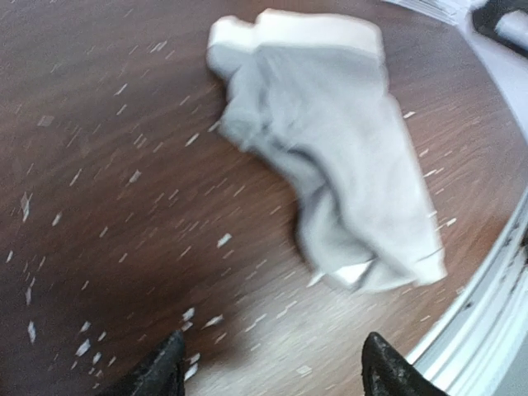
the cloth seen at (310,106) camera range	19.4 cm
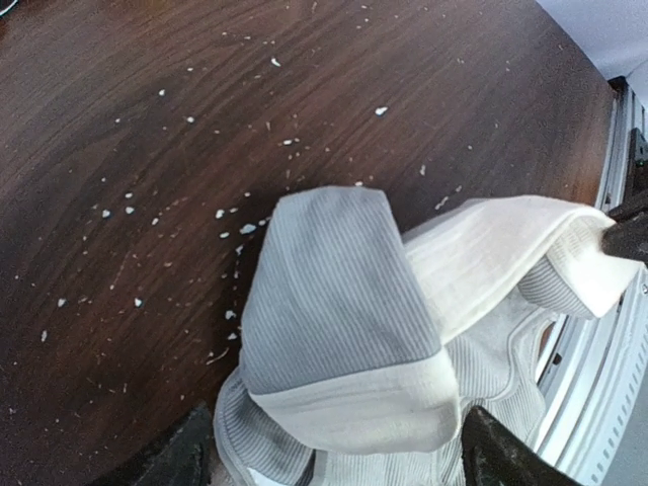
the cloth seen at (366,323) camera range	10.3 cm
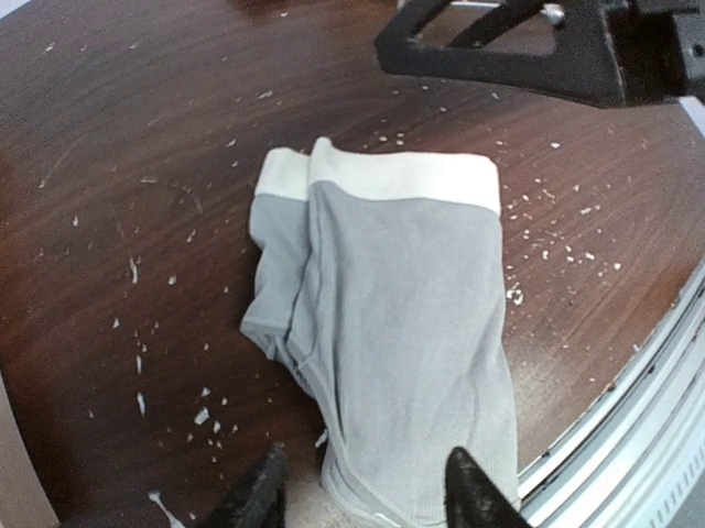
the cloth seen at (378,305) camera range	20.5 cm
